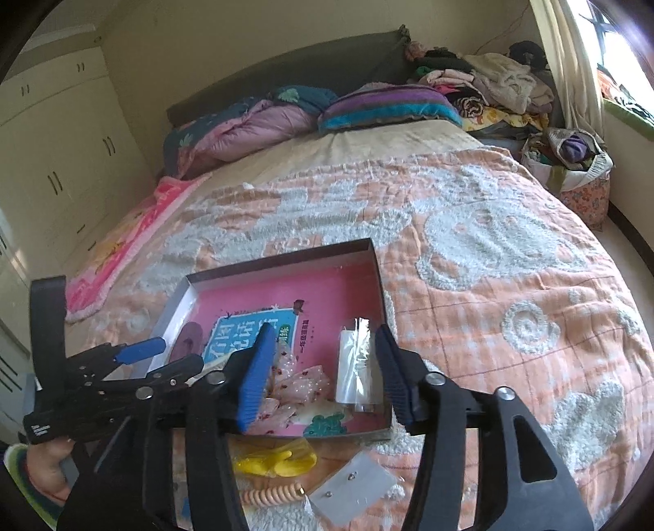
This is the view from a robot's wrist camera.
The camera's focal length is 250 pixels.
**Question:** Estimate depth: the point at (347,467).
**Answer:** 14.7 cm

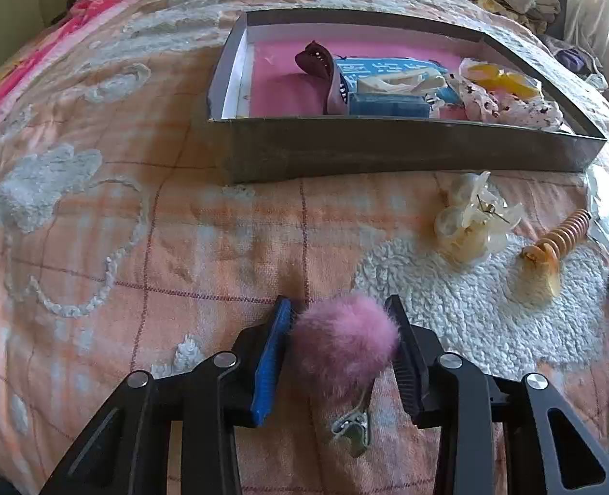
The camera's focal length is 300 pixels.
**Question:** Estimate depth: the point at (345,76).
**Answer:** 21.0 cm

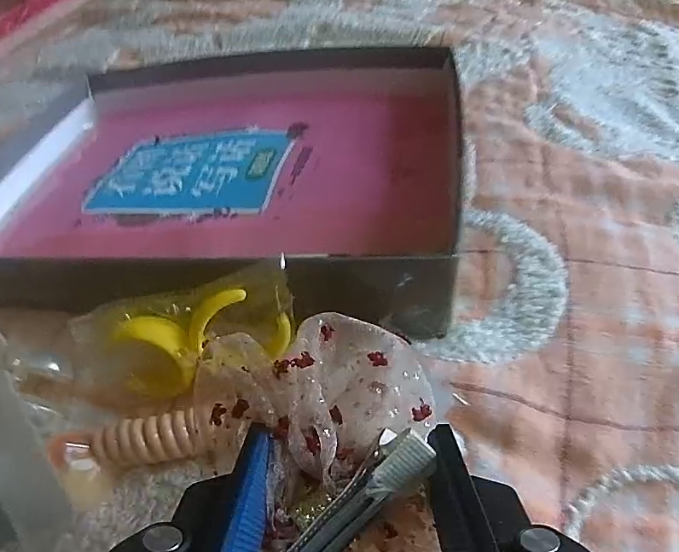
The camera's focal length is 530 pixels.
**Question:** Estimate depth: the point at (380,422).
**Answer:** 12.3 cm

